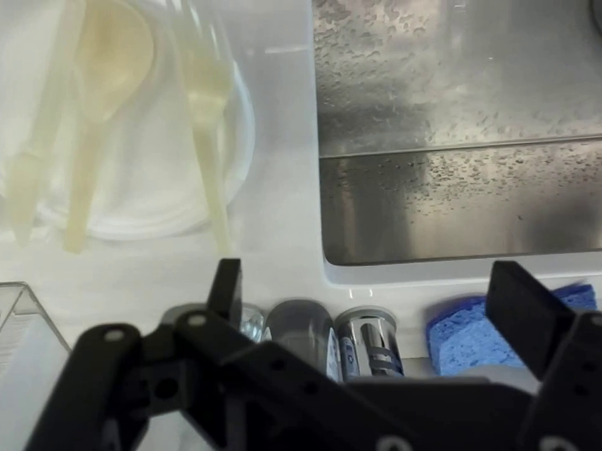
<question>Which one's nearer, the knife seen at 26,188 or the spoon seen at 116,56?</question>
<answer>It looks like the spoon is nearer.</answer>
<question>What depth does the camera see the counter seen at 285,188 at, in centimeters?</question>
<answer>Estimated at 27 centimeters.</answer>
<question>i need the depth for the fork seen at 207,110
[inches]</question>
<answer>8 inches, roughly.</answer>
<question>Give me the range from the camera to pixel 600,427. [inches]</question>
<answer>Roughly 3 inches.</answer>
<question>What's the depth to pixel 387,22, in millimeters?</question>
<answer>About 375 millimeters from the camera.</answer>
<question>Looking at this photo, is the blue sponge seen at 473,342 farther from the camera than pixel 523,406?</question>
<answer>yes</answer>
